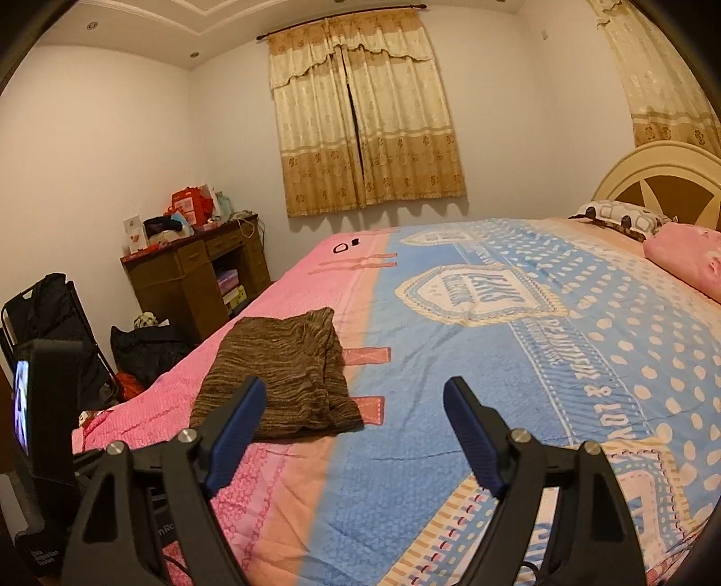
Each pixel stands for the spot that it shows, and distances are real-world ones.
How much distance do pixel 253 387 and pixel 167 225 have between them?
1942mm

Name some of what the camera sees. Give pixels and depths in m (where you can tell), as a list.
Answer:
- bedspread [496,361]: 0.335 m
- small black ring [340,248]
- headboard [667,176]

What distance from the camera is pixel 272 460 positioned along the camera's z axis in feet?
0.811

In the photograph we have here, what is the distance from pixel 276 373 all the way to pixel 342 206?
2021 mm

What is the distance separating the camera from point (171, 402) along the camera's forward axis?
13.14 inches

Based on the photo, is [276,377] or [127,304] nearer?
[276,377]

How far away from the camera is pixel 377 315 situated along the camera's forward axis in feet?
1.682

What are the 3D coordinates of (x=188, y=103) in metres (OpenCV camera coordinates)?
(-1.595, -2.027, 1.814)

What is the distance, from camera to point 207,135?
2.024 metres

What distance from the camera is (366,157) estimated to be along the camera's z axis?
1950mm

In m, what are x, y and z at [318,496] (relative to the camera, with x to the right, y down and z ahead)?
(-0.028, 0.167, 0.207)

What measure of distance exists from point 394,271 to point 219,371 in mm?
540

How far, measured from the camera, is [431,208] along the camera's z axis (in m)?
2.107

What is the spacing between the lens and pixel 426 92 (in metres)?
1.652

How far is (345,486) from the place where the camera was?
21.4 centimetres

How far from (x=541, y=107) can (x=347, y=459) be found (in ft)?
9.093

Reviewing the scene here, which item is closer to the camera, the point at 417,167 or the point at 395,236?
the point at 395,236

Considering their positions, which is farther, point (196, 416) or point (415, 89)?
point (415, 89)
